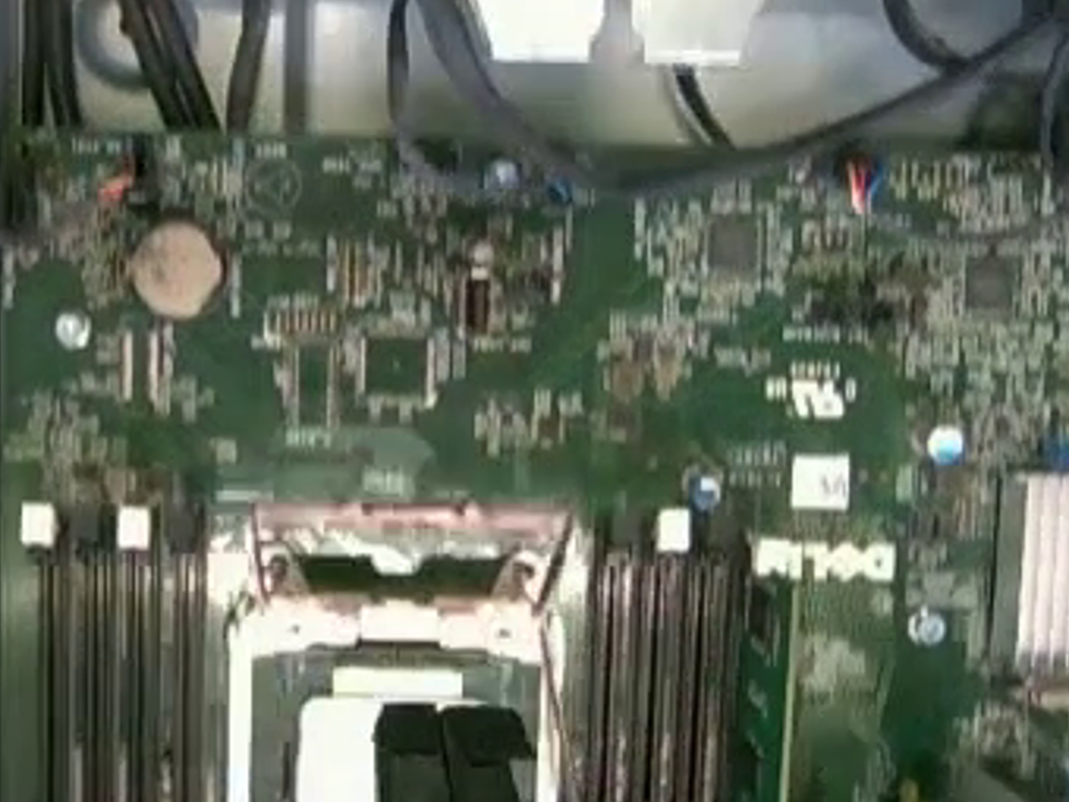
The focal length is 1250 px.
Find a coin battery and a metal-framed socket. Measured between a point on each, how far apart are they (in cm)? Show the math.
Coin battery: at (180, 262), depth ≈ 27.3 cm
Metal-framed socket: at (391, 564), depth ≈ 27.7 cm
Offset in the image plane ≈ 8.1 cm
Depth offset = 27.7 - 27.3 = 0.4 cm
Straight-line distance = √(offset in the image plane² + depth offset²) = √(8.1² + 0.4²) = 8.1 cm
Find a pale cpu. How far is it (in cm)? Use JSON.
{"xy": [334, 740], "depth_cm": 27.7}
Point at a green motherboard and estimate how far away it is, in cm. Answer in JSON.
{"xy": [690, 328], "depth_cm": 28.0}
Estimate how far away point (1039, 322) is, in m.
0.28
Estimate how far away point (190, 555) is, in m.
0.28
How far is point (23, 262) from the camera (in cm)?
27.8
